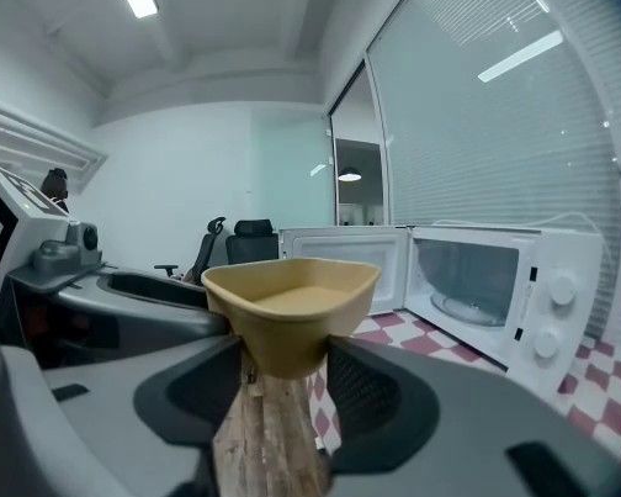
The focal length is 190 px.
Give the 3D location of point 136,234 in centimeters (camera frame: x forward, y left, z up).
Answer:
(151.1, 189.1, 14.6)

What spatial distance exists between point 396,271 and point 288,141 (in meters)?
1.847

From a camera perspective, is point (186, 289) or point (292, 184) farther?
point (292, 184)

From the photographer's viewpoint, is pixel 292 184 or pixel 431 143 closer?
pixel 431 143

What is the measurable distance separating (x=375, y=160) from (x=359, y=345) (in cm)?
313.4

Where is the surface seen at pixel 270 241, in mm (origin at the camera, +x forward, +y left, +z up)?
(1591, 348, 65)

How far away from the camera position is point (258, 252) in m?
1.557

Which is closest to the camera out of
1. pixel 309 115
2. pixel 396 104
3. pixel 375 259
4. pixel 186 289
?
pixel 186 289

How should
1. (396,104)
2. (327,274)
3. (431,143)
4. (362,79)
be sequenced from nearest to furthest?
(327,274) → (431,143) → (396,104) → (362,79)

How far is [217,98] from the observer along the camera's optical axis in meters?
1.585

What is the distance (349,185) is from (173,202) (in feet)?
7.460

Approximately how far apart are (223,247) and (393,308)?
1631 millimetres

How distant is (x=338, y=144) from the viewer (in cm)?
229.8

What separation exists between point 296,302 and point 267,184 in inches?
72.76

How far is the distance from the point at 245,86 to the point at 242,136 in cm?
68.5

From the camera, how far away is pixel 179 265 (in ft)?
5.473

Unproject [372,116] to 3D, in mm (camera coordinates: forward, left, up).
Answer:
(2234, -907, 1804)

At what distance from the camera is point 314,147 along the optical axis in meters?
1.899

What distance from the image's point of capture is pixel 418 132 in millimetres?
829

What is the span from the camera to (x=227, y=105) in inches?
63.86

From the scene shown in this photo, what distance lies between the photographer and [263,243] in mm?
1577

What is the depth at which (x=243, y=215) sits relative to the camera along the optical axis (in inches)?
70.40

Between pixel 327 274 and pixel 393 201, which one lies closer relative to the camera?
pixel 327 274
